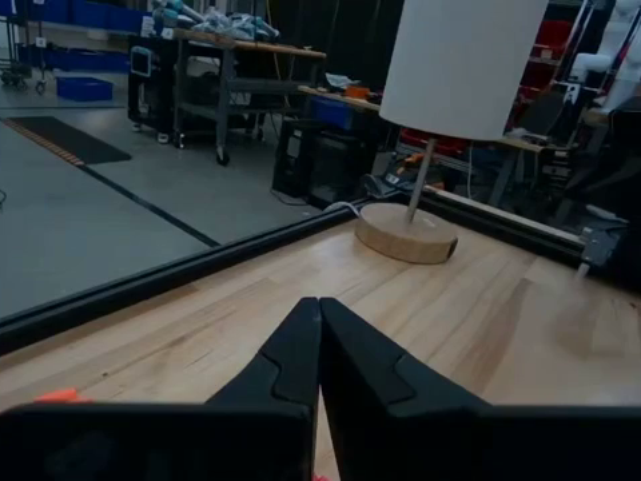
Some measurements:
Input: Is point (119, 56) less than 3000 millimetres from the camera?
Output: nope
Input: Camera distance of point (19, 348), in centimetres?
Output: approximately 30.4 centimetres
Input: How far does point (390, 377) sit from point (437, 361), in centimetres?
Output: approximately 35.5 centimetres
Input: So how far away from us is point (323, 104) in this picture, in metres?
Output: approximately 3.276 metres
